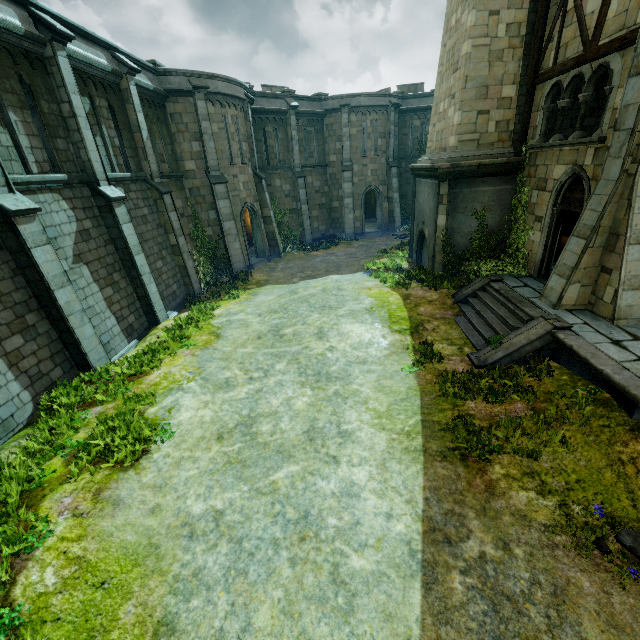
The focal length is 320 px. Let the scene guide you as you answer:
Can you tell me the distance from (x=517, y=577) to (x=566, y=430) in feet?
10.7

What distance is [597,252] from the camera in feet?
28.1

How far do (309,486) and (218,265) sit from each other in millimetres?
15906

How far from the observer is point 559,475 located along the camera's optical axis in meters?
5.84

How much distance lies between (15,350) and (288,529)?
310 inches

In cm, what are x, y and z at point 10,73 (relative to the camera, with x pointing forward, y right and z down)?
(840, -812, -647)

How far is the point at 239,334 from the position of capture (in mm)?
11203

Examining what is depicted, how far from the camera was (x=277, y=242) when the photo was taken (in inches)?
888

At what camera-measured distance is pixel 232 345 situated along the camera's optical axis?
10.5 m

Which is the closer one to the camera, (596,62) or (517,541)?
(517,541)

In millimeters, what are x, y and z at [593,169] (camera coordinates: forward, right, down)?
(8938, 7639, -4203)

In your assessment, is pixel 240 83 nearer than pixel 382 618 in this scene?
No

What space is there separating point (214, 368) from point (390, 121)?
985 inches

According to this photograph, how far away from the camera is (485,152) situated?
1215cm

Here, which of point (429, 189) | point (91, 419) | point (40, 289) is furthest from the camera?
point (429, 189)

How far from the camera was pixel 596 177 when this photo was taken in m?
8.84

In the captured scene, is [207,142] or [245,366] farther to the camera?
[207,142]

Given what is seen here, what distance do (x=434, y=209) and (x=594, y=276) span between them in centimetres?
667

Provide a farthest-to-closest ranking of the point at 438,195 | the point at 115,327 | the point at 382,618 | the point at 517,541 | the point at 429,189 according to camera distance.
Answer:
the point at 429,189 > the point at 438,195 > the point at 115,327 > the point at 517,541 > the point at 382,618

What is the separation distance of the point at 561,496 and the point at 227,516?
581 centimetres

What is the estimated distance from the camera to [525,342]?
8570 mm

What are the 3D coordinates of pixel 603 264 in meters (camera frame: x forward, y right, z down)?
(8.55, 7.58, -1.48)

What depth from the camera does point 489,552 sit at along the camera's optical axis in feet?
16.1
